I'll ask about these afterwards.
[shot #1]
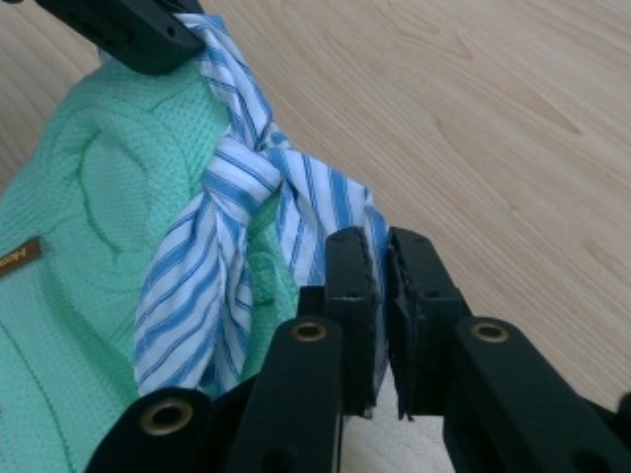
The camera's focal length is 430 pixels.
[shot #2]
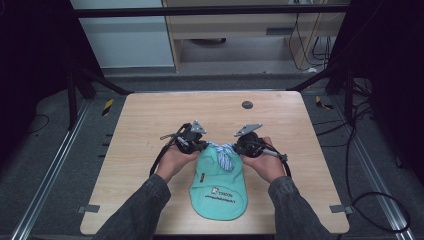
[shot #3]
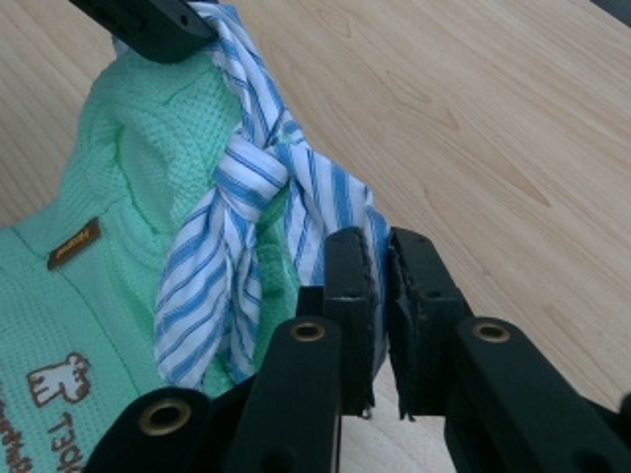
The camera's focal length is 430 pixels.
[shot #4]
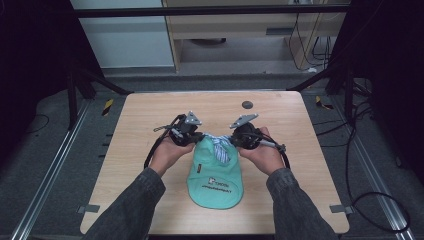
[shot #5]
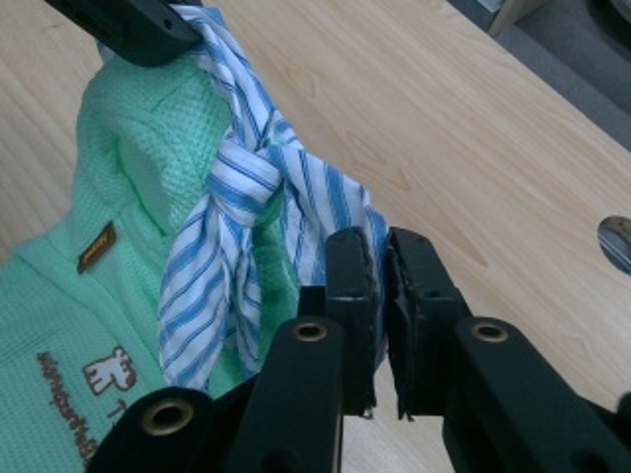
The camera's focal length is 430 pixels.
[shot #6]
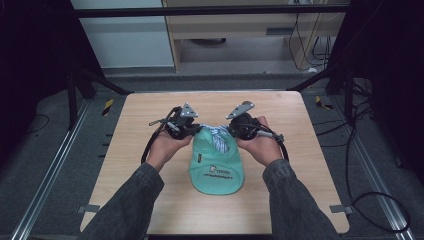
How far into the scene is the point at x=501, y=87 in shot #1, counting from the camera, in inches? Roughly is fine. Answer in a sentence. The point at x=501, y=87 in shot #1 sits about 9 inches away.
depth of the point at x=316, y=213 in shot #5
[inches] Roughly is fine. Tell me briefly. Looks like 4 inches.
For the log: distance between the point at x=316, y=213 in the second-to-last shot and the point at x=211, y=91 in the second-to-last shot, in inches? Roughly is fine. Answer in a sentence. They're about 2 inches apart.
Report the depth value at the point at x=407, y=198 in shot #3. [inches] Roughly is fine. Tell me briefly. 9 inches or so.
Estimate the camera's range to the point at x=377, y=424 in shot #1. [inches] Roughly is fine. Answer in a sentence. The camera is 6 inches from the point at x=377, y=424 in shot #1.
